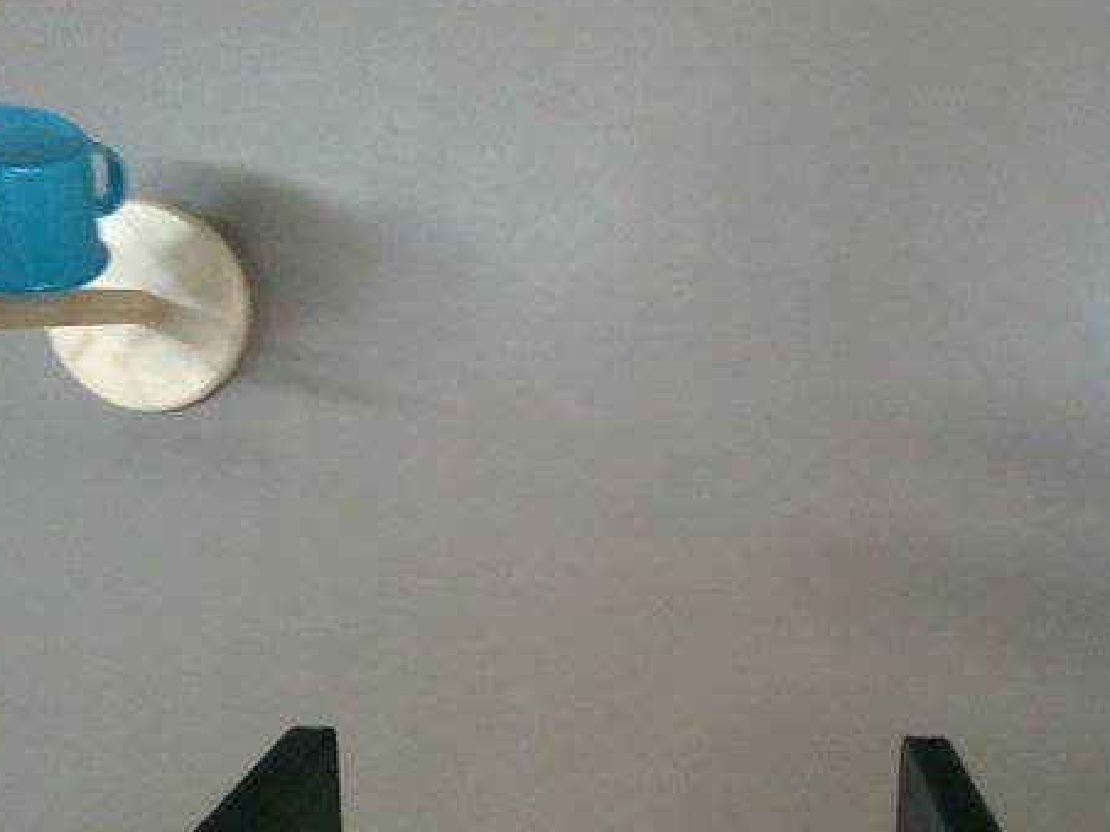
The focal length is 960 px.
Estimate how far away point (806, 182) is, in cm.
56.4
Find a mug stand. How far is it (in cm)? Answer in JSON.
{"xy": [158, 332], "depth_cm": 59.3}
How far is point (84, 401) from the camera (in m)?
0.616
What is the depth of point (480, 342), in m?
0.591
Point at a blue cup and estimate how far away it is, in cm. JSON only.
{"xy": [15, 200], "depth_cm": 44.0}
